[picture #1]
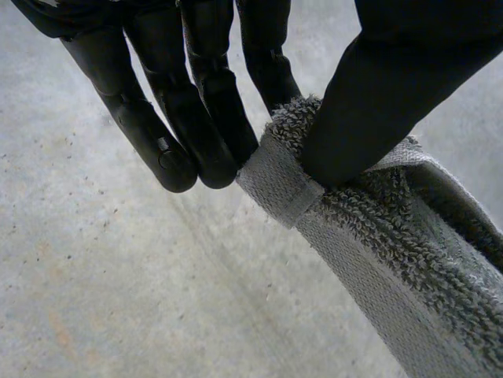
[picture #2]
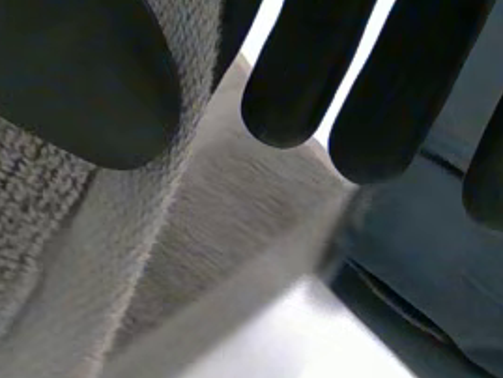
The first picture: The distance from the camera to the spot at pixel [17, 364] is 62.5cm.
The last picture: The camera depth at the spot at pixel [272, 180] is 29.7cm.
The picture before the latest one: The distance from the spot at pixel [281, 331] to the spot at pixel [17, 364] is 56.2cm.
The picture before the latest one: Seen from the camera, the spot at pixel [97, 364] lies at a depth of 65.6cm.
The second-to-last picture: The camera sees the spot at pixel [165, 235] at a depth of 77.6cm.
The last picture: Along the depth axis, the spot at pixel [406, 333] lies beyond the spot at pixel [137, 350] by 4.9cm.
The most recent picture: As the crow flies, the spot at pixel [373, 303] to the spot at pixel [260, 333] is 5.1cm.
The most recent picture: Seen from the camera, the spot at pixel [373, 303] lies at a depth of 28.2cm.
